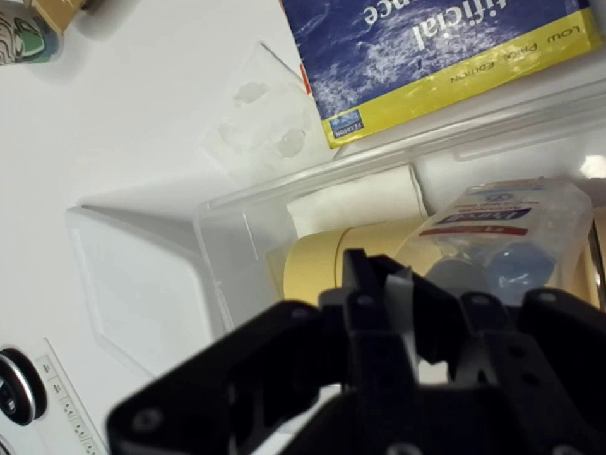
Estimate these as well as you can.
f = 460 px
farther from viewpoint the spot at (65, 438) vs the spot at (108, 90)	The spot at (65, 438).
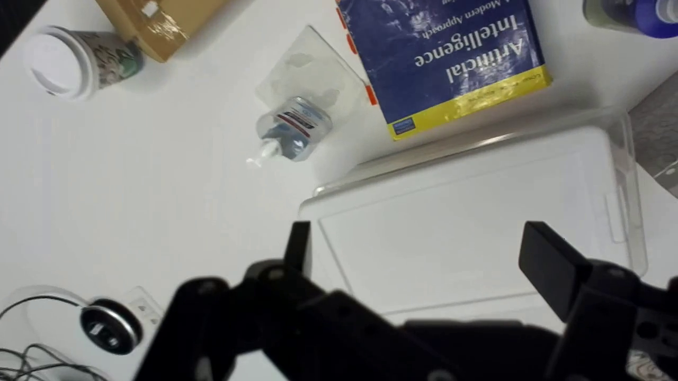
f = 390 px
farther from viewpoint the spot at (233, 356) vs the spot at (558, 38)	The spot at (558, 38).
